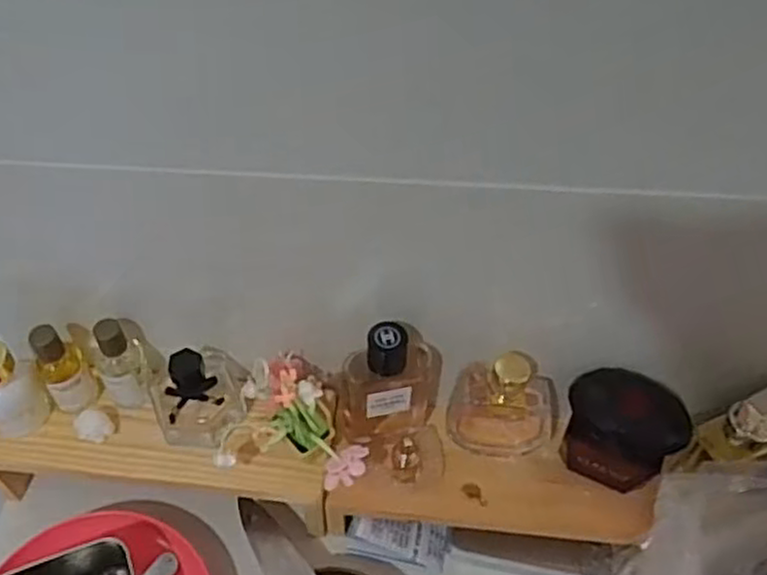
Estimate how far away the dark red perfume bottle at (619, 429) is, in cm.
53.3
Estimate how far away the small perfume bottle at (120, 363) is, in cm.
58.4
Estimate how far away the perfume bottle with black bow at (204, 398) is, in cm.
58.0
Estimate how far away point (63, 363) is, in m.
0.573
